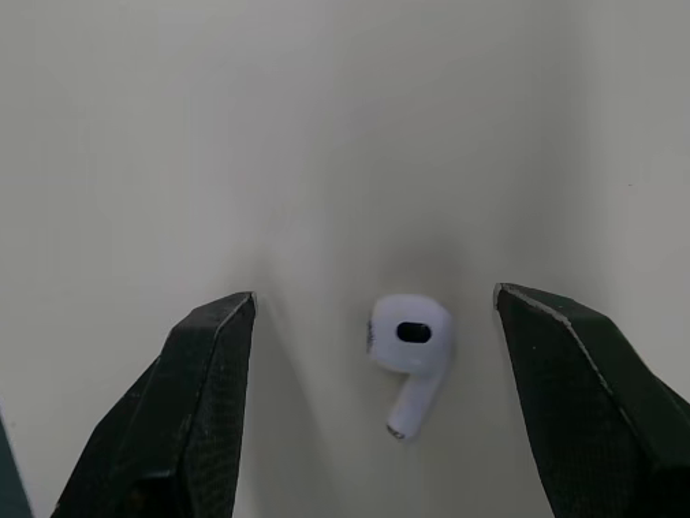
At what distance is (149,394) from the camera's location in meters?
0.067

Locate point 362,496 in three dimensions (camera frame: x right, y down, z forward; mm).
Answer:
(4, 50, 111)

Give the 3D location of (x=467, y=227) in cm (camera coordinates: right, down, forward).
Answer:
(2.4, -0.6, 10.3)

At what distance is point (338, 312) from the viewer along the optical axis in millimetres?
106

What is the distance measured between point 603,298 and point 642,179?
2.4 cm

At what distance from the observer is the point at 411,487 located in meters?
0.110

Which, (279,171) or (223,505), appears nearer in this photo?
(223,505)

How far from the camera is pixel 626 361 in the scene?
0.069 m

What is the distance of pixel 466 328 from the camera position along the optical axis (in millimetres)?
106

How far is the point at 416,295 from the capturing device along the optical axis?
0.104m

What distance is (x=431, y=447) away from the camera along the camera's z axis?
4.29 inches

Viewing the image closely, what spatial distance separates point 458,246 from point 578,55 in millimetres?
42

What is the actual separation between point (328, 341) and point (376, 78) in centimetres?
5.2

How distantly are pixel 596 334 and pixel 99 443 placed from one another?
66 mm

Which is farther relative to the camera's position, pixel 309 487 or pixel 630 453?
pixel 309 487

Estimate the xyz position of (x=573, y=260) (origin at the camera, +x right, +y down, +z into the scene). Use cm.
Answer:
(4.5, 0.0, 10.5)

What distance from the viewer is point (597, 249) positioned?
10.5cm

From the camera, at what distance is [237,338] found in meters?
0.089

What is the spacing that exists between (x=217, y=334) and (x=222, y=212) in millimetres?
33
